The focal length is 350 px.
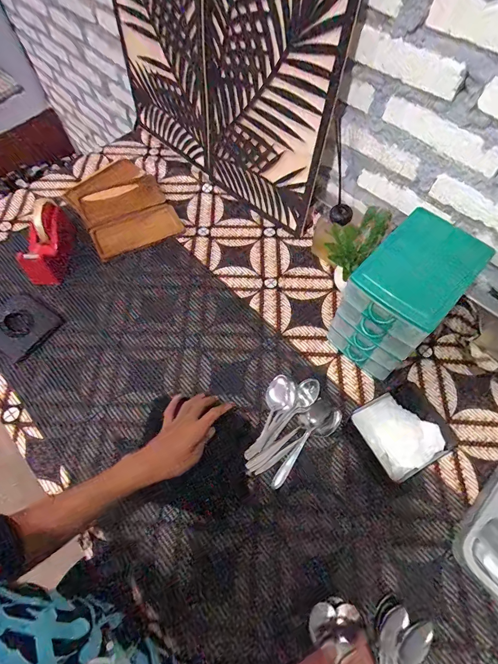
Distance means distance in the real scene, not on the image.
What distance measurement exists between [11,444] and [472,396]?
187.6cm

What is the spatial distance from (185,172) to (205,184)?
12.5 cm

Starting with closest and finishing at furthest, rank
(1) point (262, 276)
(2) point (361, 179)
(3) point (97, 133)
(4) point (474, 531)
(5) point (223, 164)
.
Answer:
(4) point (474, 531) < (2) point (361, 179) < (1) point (262, 276) < (5) point (223, 164) < (3) point (97, 133)

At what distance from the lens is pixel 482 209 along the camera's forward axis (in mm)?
535

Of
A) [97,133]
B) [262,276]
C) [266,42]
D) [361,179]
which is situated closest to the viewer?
[266,42]

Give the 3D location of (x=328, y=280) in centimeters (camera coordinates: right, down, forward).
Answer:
(17.3, -11.1, 74.9)

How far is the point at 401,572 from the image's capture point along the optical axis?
0.502 metres

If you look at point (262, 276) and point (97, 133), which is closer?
point (262, 276)

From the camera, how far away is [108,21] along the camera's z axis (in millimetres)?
1039

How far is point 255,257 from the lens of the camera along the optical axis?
30.90 inches

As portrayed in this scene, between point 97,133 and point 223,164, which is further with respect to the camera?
point 97,133

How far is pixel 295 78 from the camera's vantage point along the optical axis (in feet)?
2.011

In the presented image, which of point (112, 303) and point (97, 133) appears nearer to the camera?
point (112, 303)

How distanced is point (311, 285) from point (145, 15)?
687 millimetres

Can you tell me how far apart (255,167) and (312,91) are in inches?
7.69

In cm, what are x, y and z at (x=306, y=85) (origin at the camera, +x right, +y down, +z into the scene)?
(10.3, -44.6, 62.6)

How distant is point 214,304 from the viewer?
721mm

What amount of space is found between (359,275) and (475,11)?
324 millimetres

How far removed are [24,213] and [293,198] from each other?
649 millimetres

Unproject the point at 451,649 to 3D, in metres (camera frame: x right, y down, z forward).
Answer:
(0.271, 0.425, 0.462)

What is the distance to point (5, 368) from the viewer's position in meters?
0.654

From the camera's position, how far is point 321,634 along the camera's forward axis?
43.6 cm

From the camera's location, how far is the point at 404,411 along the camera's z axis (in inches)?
22.88
